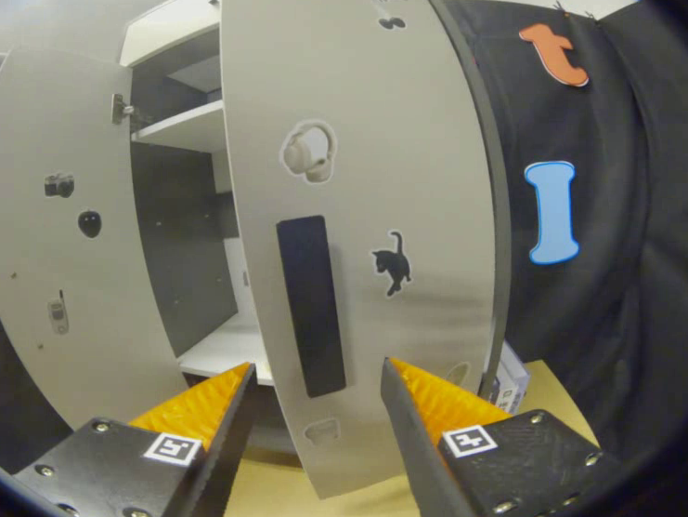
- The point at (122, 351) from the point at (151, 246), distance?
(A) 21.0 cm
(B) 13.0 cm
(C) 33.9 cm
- A
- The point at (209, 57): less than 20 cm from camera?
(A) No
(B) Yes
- A
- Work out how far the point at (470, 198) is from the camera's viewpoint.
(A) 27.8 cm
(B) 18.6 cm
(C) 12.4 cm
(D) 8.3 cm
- A
